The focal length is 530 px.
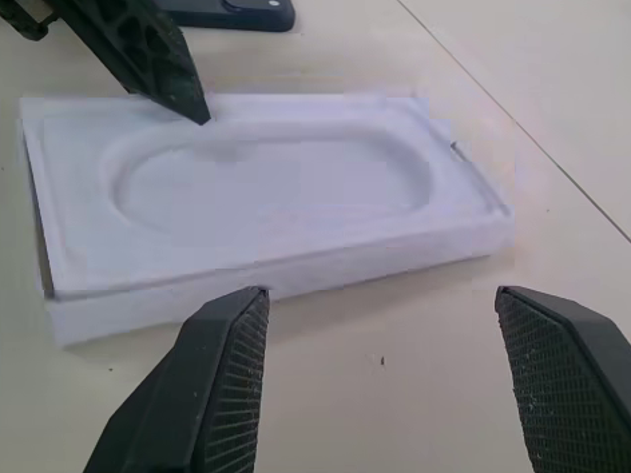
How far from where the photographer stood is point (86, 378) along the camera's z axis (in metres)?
0.16

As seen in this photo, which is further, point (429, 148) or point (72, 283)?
point (429, 148)

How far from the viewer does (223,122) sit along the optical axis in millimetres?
229

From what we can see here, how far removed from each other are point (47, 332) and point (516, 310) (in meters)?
0.15

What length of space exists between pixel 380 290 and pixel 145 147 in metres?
0.11

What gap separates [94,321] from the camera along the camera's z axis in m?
0.16

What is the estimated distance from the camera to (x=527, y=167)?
0.28 m

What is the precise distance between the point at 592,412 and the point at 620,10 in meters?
0.53

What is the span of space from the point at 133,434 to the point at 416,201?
185mm

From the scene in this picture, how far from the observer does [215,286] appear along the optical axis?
6.91 inches

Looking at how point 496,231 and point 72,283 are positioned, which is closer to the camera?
point 72,283

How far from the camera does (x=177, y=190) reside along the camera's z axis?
0.21 m

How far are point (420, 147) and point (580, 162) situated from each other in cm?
11.4

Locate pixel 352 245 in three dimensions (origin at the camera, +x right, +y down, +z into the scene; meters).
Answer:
(0.014, 0.003, 0.194)

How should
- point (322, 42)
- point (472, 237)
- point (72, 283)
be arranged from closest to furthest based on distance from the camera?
point (72, 283) < point (472, 237) < point (322, 42)

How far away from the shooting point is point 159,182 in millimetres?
209

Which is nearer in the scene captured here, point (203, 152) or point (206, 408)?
point (206, 408)

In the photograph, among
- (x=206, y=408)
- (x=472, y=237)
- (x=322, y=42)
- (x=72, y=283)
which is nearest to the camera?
(x=206, y=408)

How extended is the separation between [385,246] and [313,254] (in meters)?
0.03

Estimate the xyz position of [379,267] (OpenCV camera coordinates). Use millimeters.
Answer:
(25, 13, 208)

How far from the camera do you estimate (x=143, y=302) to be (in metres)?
0.17

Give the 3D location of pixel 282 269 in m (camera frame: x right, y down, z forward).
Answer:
(-0.011, 0.012, 0.185)

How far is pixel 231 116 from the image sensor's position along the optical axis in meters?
0.23
